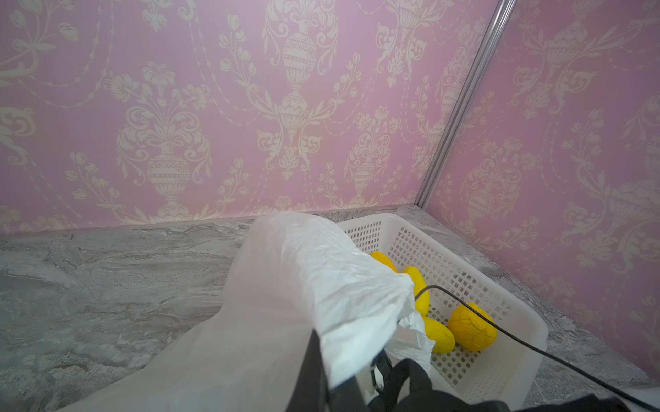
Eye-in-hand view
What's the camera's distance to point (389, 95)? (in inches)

27.2 in

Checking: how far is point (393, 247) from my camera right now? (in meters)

0.586 m

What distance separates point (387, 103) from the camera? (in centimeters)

69.8 cm

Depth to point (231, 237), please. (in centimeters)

55.9 cm

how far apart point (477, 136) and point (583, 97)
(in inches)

10.0 in

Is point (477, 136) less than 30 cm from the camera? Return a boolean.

false

